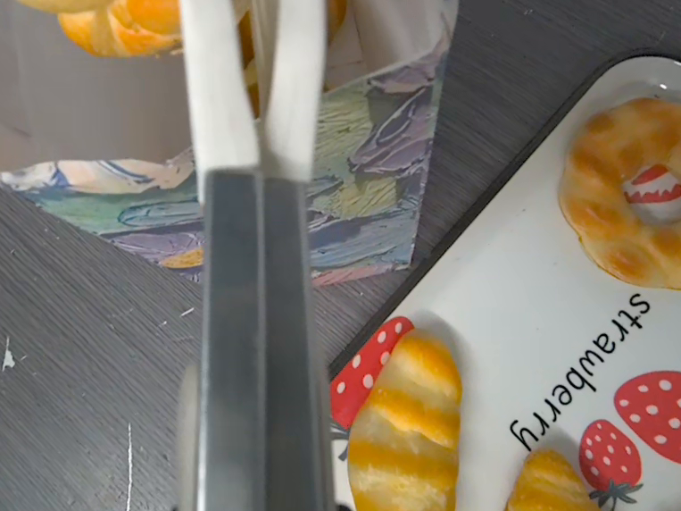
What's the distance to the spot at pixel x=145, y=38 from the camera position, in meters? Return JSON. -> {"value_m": 0.119}
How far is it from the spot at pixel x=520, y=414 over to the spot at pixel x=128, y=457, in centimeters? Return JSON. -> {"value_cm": 24.0}
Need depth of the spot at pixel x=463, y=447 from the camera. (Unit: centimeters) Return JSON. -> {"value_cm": 37.0}
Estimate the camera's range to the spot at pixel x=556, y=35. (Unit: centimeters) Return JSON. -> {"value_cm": 40.2}
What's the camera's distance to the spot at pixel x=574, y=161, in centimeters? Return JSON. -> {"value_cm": 37.2}
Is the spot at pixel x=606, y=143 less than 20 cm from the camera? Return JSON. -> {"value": false}
